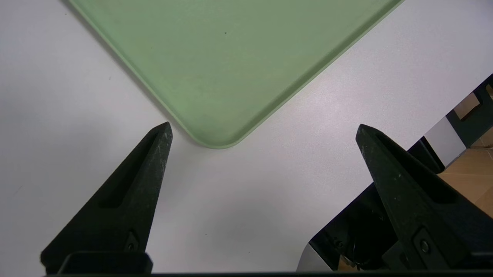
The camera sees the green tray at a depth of two hundred forty millimetres.
